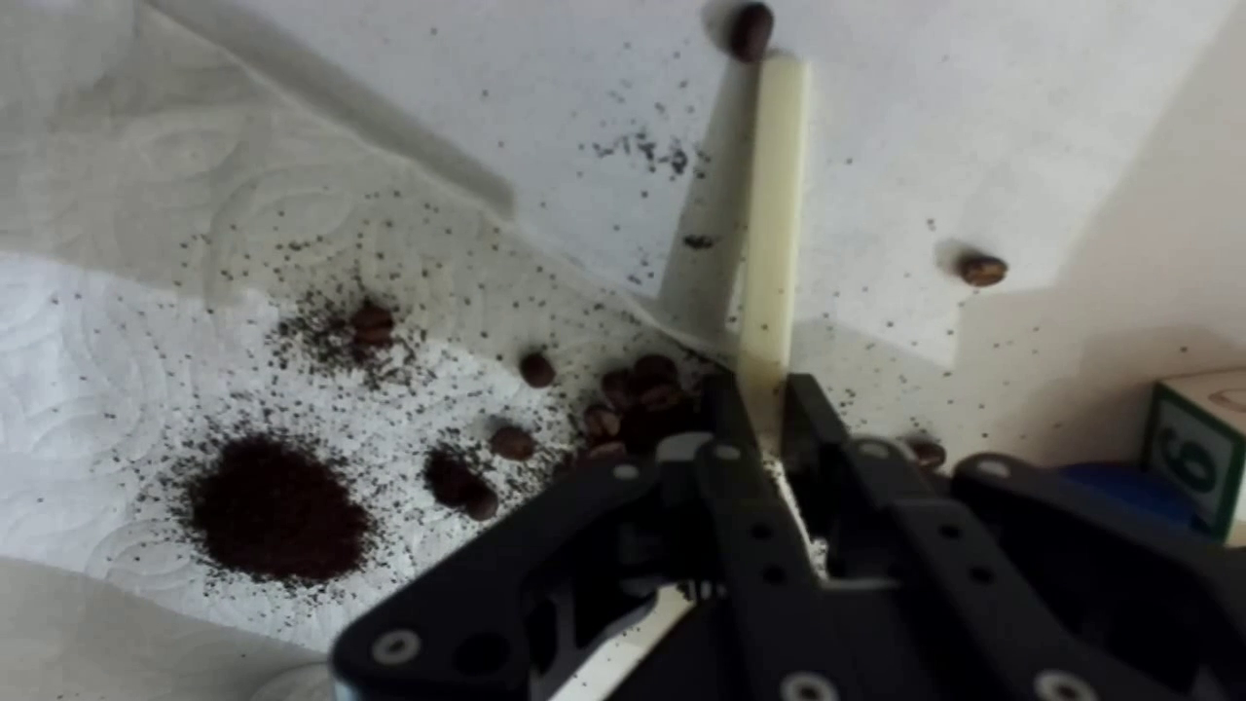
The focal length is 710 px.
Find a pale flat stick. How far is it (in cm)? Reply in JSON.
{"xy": [775, 214], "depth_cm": 15.6}
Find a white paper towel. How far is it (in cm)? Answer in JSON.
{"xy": [58, 331], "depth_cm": 16.5}
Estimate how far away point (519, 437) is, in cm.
17.7
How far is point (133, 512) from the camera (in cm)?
18.5
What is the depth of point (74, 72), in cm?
14.4
